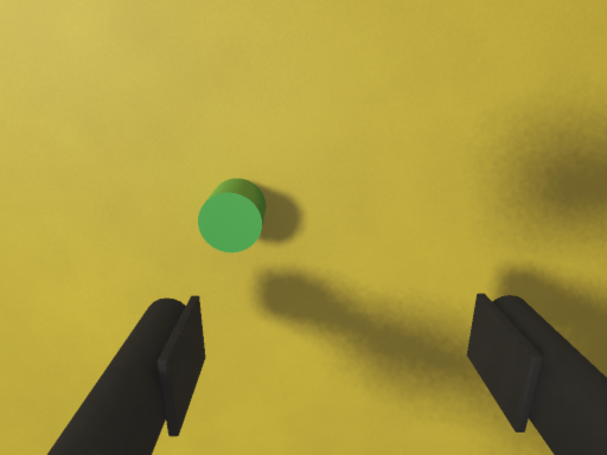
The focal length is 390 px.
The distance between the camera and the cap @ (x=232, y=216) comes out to four inches.
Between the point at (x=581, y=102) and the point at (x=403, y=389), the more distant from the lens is the point at (x=403, y=389).
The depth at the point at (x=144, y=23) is four inches.
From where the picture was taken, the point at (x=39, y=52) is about four inches away.
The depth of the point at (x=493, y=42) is five inches.
